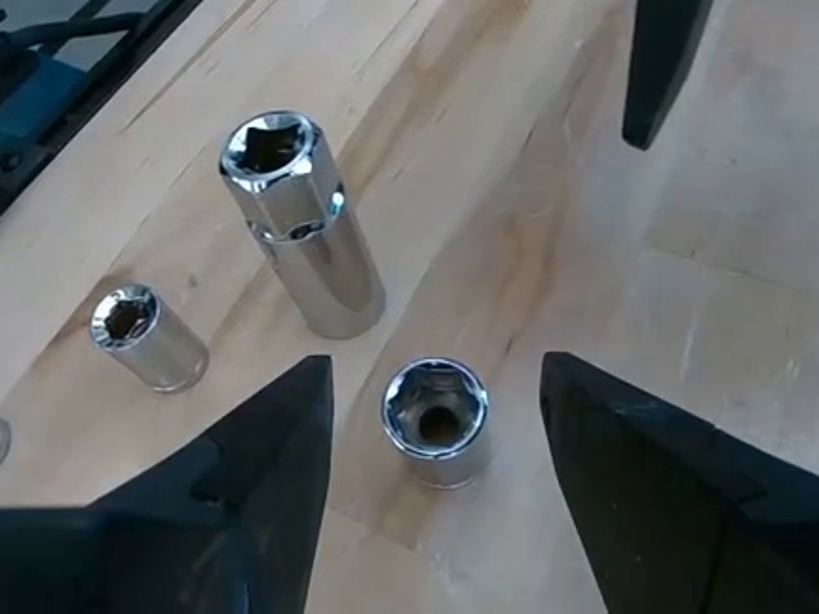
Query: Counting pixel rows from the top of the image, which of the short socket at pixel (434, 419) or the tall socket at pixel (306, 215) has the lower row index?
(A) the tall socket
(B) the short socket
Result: A
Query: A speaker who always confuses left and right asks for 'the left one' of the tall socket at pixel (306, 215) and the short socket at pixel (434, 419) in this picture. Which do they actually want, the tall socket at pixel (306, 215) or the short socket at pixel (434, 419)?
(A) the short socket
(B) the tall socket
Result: A
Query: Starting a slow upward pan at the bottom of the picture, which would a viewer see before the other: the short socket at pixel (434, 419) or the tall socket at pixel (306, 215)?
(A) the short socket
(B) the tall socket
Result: A
